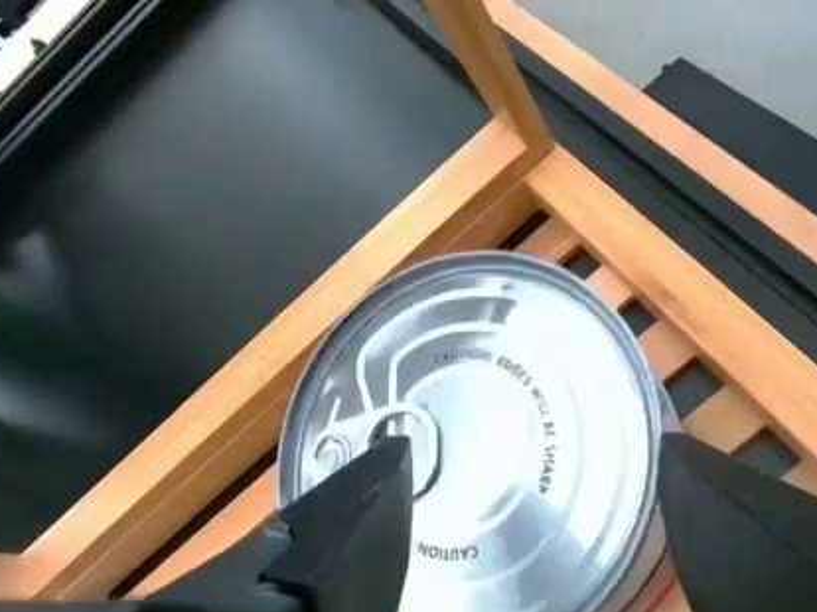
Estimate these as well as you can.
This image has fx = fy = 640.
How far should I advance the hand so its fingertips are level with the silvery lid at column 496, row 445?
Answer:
1.9 cm forward.
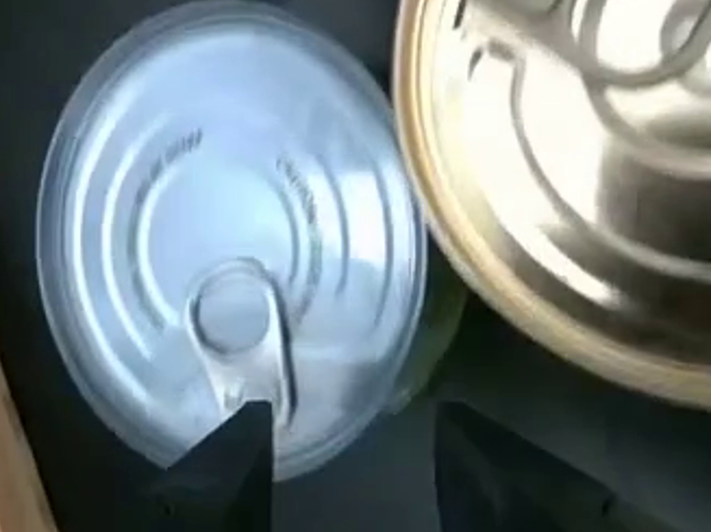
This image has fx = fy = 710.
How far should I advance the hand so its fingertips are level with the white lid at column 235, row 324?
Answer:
2.2 cm forward.
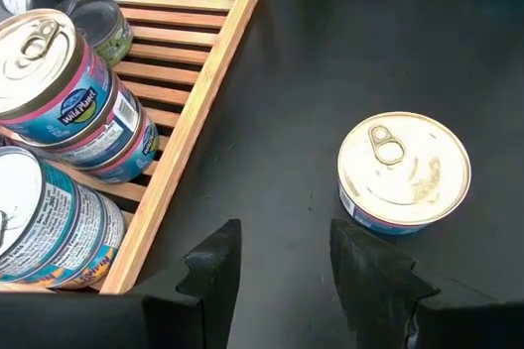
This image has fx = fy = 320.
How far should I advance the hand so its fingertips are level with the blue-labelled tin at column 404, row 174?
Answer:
10.4 cm forward.
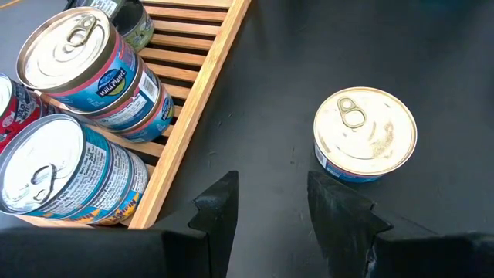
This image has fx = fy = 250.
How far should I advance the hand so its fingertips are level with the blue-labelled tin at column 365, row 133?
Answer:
10.6 cm forward.
